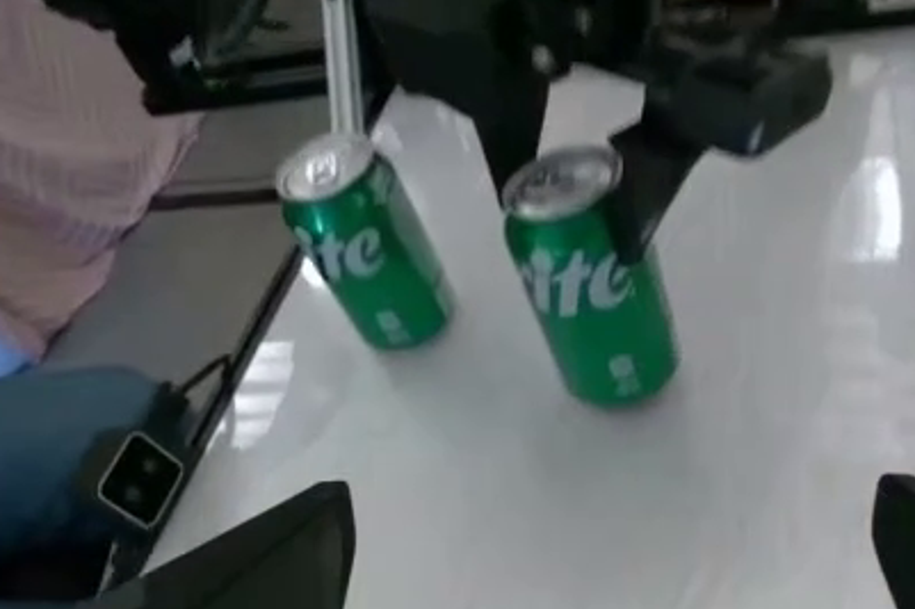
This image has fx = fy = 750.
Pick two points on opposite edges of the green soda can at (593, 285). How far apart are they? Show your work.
Physical size ≈ 13.1 cm
Edges: (547, 156), (636, 401)
Apparent size = √((636 − 547)² + (401 − 156)²) = 261 px
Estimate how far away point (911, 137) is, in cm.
48.8
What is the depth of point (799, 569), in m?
0.34
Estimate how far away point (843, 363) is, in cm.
39.7
